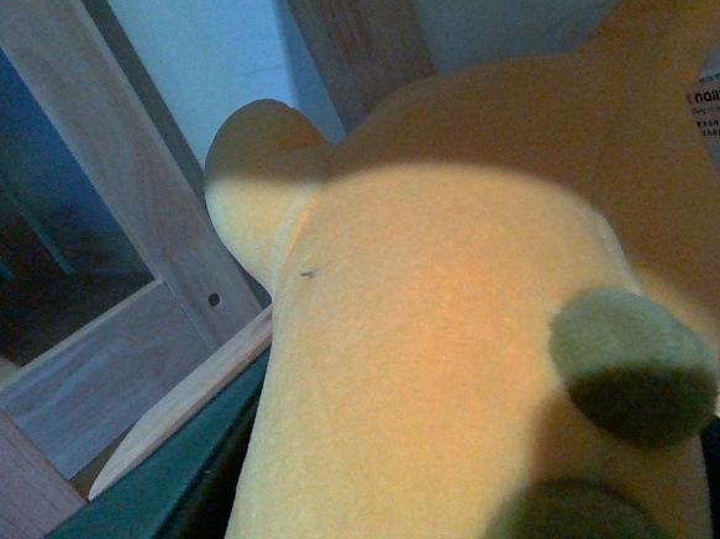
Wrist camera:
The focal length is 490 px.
Prompt: What translation of the gripper, in its own frame, lands the fingertips on the orange-yellow plush animal at [432, 343]?
A: left 0.003m, up 0.030m, back 0.029m
B: left 0.003m, down 0.030m, back 0.029m
Response: A

